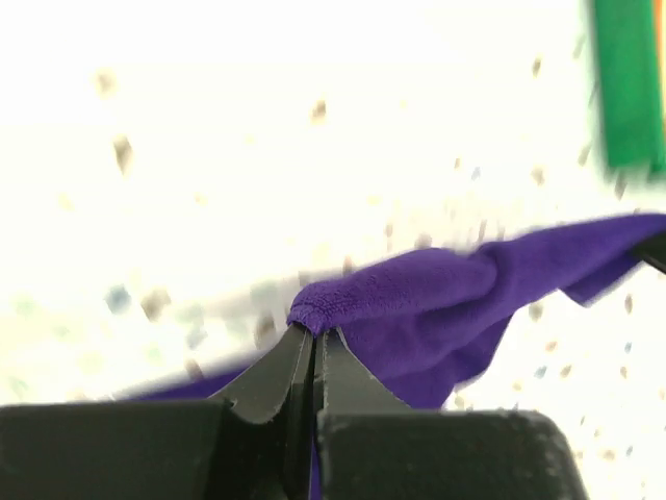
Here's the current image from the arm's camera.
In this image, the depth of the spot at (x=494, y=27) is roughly 36.7 centimeters.
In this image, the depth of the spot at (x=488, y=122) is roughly 36.0 centimeters.
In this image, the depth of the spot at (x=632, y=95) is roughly 37.2 centimeters.
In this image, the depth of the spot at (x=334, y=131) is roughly 30.8 centimeters.
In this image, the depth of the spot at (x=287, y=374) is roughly 8.8 centimeters.
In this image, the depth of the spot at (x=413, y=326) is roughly 20.4 centimeters.
